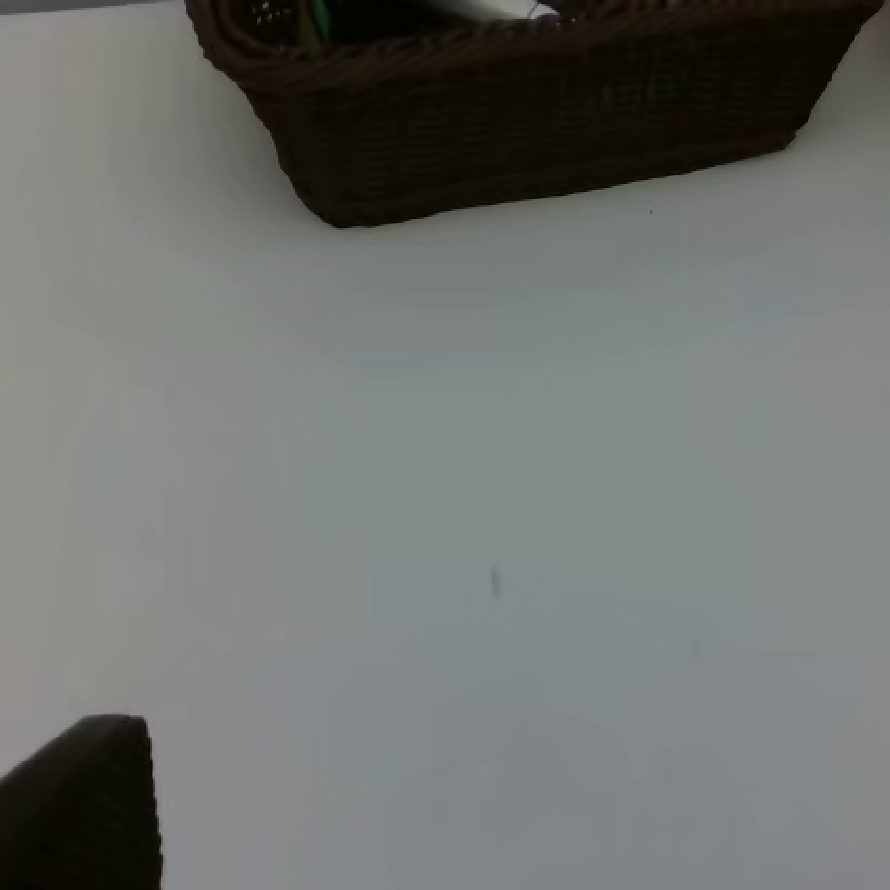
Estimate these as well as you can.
(1) Lining up with the dark brown basket @ x=603, y=94 — what's the left/right and up/down move for the gripper, in cm? Roughly is fine.
Solution: 4cm right; 3cm up
(2) What's the remaining forward stroke to the dark brown basket @ x=603, y=94, in cm? Roughly is fine.
Solution: Approximately 41cm
